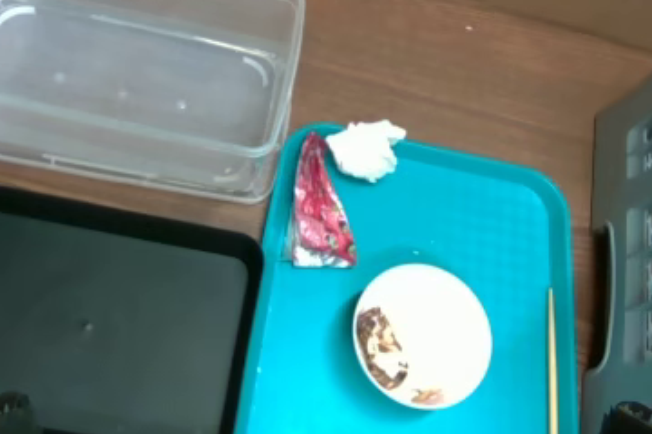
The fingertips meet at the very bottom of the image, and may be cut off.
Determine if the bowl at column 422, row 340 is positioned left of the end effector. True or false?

false

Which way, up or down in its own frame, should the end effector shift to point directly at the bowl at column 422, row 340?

down

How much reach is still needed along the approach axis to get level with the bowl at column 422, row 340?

13.6 inches

